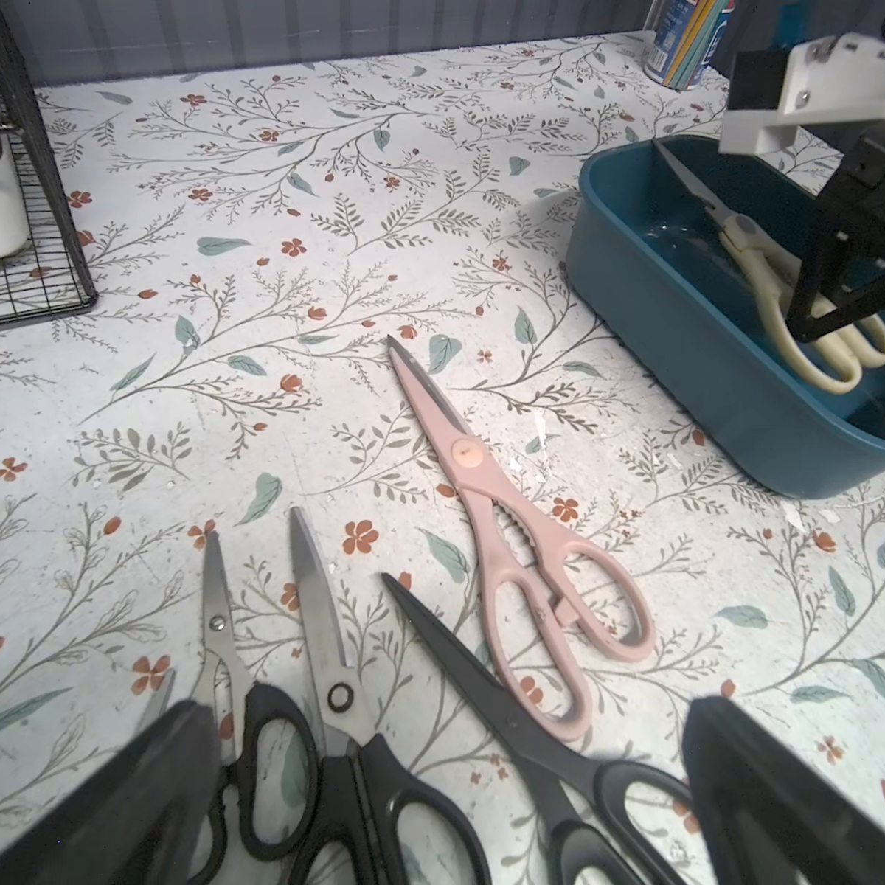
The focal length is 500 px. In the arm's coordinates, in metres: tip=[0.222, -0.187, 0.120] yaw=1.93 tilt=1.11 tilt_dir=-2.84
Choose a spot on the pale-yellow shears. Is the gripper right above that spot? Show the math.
Pale-yellow shears: at (763, 284)
Where the gripper would land: (409, 772)
Gap right in the image ≈ 0.198 m
Gap up in the image ≈ 0.230 m
Image right, in the arm's axes = (cos(yaw), sin(yaw)) = (cos(1.93), sin(1.93)) = (-0.352, 0.936)
Image up, in the arm's axes = (-sin(yaw), cos(yaw)) = (-0.936, -0.352)
Move = gap right × image right + gap up × image up = 0.198 × (-0.352, 0.936) + 0.230 × (-0.936, -0.352) = (-0.285, 0.104) m
New position = tip + move = (0.222, -0.187) + (-0.285, 0.104) = (-0.063, -0.083) m
Distance to move = √((-0.285)² + 0.104²) = 0.303 m
Lined up (within 0.02 m)? 0.303 ≥ 0.02, so no
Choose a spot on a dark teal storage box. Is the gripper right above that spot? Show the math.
Dark teal storage box: at (695, 344)
Where the gripper would land: (409, 772)
Gap right in the image ≈ 0.141 m
Gap up in the image ≈ 0.180 m
Image right, in the arm's axes = (cos(yaw), sin(yaw)) = (cos(1.93), sin(1.93)) = (-0.352, 0.936)
Image up, in the arm's axes = (-sin(yaw), cos(yaw)) = (-0.936, -0.352)
Move = gap right × image right + gap up × image up = 0.141 × (-0.352, 0.936) + 0.180 × (-0.936, -0.352) = (-0.218, 0.069) m
New position = tip + move = (0.222, -0.187) + (-0.218, 0.069) = (0.004, -0.118) m
Distance to move = √((-0.218)² + 0.069²) = 0.229 m
Lined up (within 0.02 m)? 0.229 ≥ 0.02, so no
